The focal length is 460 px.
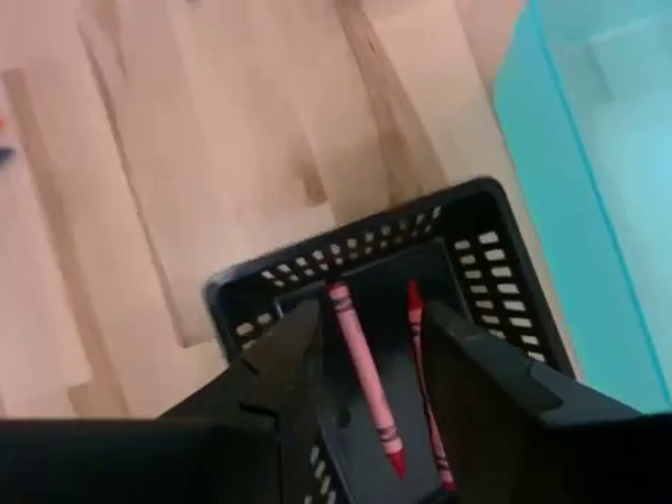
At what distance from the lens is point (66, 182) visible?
0.22 metres

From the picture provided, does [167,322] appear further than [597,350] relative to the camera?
Yes

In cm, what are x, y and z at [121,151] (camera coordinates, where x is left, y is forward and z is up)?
(10.3, 21.7, 4.8)

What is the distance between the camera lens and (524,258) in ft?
0.53

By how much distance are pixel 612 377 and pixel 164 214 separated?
0.20m

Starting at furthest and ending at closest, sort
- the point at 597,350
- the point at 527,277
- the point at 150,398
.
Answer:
1. the point at 150,398
2. the point at 597,350
3. the point at 527,277

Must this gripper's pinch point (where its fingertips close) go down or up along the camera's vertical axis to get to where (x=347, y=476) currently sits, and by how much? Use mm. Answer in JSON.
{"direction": "down", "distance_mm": 84}

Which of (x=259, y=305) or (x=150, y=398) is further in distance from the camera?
(x=150, y=398)

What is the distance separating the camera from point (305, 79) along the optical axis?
0.716 feet

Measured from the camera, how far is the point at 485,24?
0.22 metres

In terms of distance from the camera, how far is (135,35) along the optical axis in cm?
21.9

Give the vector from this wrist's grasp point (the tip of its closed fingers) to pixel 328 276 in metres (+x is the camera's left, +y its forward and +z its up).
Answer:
(0.014, 0.094, 0.007)

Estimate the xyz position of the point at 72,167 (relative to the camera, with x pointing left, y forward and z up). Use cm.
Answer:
(12.6, 21.7, 4.0)

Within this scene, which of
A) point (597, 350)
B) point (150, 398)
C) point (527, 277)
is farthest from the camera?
point (150, 398)

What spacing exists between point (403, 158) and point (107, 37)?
15.6 centimetres

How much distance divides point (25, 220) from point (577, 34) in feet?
0.91

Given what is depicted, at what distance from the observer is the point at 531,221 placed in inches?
8.43

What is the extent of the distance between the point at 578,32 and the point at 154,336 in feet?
0.80

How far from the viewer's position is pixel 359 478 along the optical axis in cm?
20.7

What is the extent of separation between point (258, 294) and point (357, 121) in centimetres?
9.5

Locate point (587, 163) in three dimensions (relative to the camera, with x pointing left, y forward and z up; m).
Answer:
(-0.084, 0.150, 0.030)

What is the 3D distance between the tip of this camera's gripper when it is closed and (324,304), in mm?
102

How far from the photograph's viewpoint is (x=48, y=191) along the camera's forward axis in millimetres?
216

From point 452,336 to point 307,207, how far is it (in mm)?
139

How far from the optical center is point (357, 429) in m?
0.21

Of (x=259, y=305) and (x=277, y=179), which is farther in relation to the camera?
(x=277, y=179)

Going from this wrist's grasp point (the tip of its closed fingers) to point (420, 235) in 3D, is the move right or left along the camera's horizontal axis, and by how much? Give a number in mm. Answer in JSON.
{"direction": "right", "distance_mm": 26}
